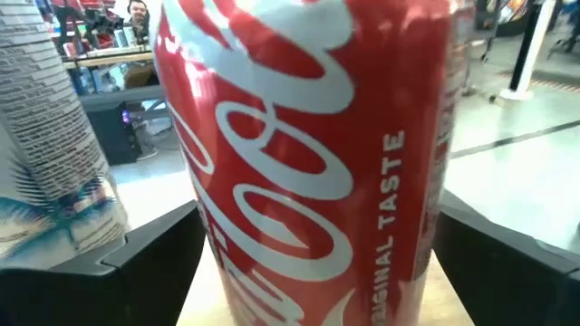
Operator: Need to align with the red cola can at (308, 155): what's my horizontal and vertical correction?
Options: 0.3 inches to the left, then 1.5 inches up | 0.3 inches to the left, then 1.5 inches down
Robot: 0.3 inches to the left, then 1.5 inches up
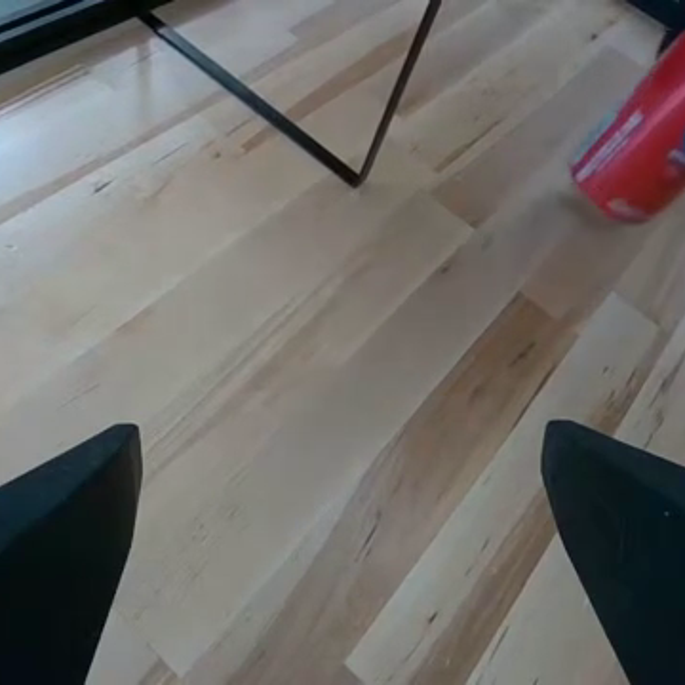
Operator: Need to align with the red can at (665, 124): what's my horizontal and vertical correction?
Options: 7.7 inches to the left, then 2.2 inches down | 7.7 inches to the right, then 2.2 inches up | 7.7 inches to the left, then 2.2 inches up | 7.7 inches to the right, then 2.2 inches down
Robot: 7.7 inches to the right, then 2.2 inches up
